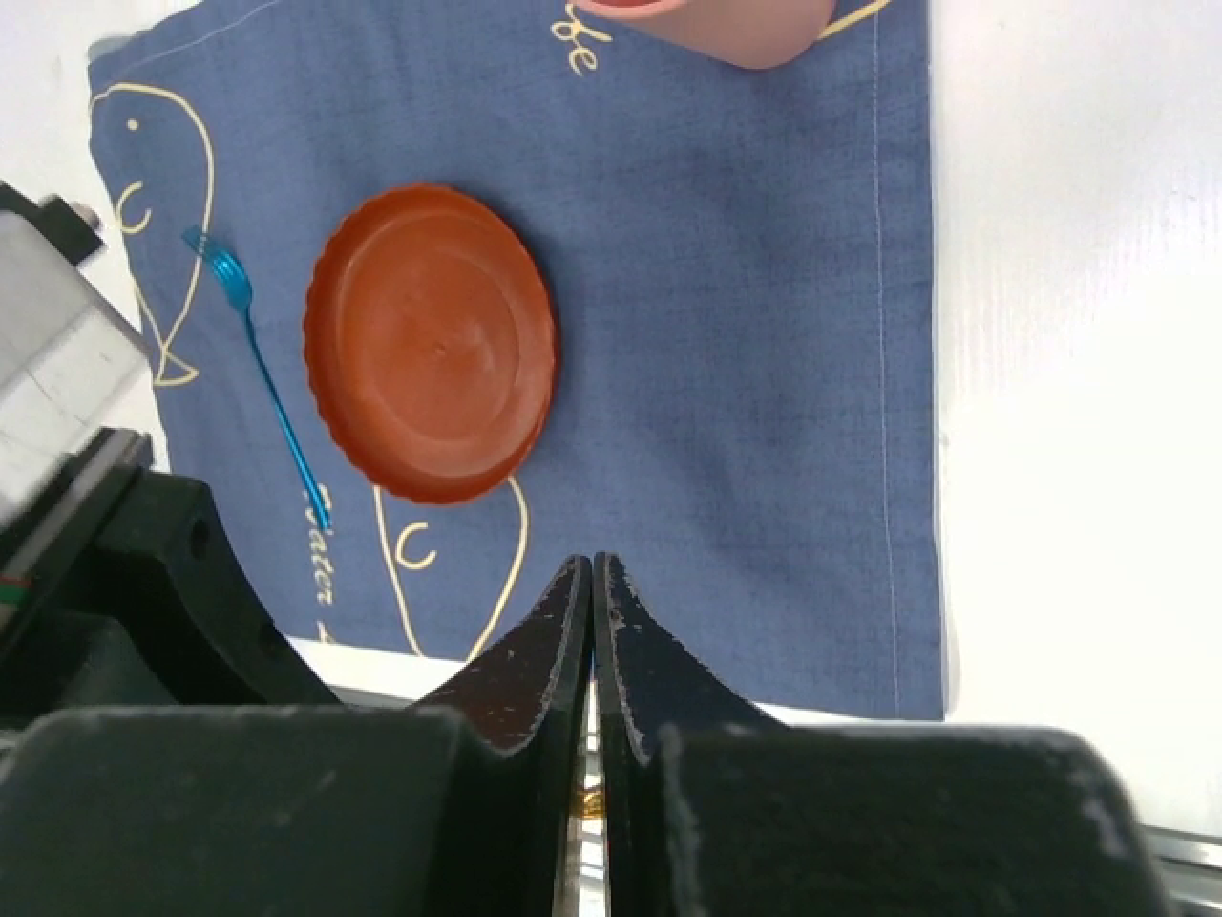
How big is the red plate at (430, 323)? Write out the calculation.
Physical size ≈ 17.3 cm
Edge pixels: (400, 190), (462, 501)
Size in pixels = √((462 - 400)² + (501 - 190)²) = 317 px
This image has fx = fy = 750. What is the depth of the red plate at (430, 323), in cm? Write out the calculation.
Depth = focal length · physical size / size in pixels = 750 · 17.3 / 317 = 40.9 cm
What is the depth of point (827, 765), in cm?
3.3
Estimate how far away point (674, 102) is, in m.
0.34
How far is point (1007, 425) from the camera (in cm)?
31.0
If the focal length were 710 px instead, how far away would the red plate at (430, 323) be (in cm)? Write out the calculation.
Depth = focal length · physical size / size in pixels = 710 · 17.3 / 317 = 38.7 cm
